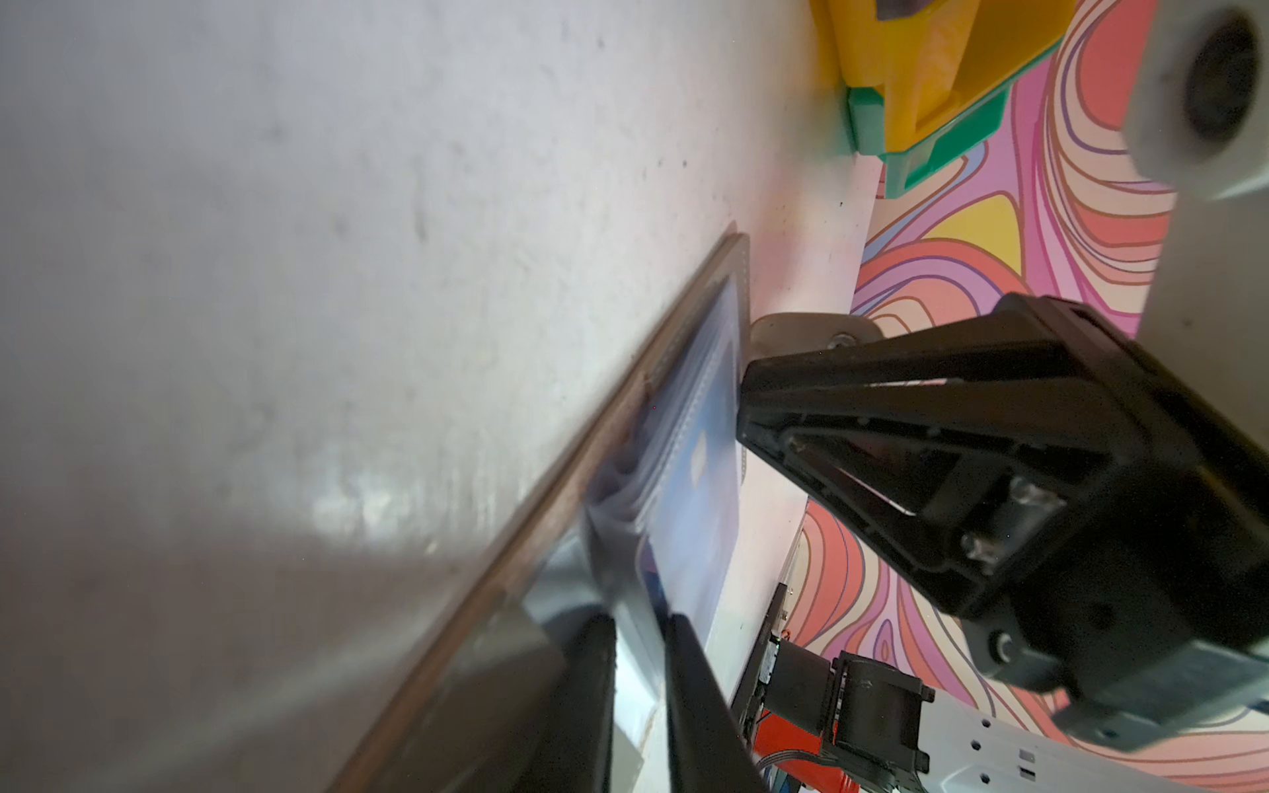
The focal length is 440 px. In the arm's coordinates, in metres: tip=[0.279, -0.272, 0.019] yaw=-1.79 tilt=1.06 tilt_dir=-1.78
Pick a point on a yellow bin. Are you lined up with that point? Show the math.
Yellow bin: pixel (932, 59)
Going straight down, the gripper lands at: (631, 644)
Offset right in the picture ≈ 0.138 m
Offset up in the picture ≈ 0.113 m
Picture right, in the arm's axes = (cos(yaw), sin(yaw)) = (cos(-1.79), sin(-1.79)) = (-0.217, -0.976)
Picture up, in the arm's axes = (-sin(yaw), cos(yaw)) = (0.976, -0.217)
Move = offset right × picture right + offset up × picture up = 0.138 × (-0.217, -0.976) + 0.113 × (0.976, -0.217) = (0.080, -0.159) m
Goal = tip + move = (0.279, -0.272) + (0.080, -0.159) = (0.359, -0.431) m
Length of the move = √(0.080² + (-0.159)²) = 0.178 m
Lined up (within 0.02 m)? 0.178 ≥ 0.02, so no
